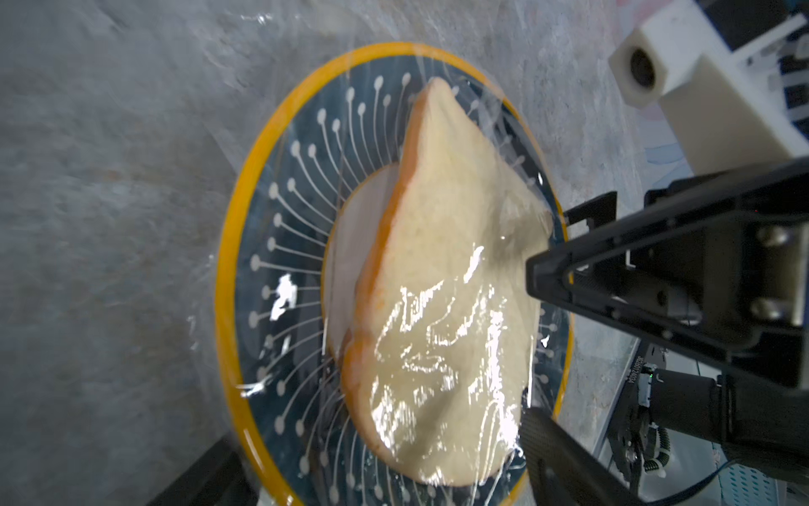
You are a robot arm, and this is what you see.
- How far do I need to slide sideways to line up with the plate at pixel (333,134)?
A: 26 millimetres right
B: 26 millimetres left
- B
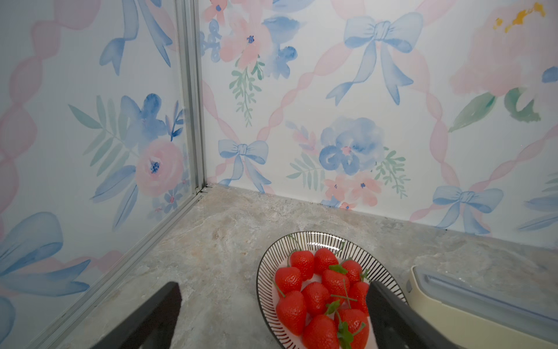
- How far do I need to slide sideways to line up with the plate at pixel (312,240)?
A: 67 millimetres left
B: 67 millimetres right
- B
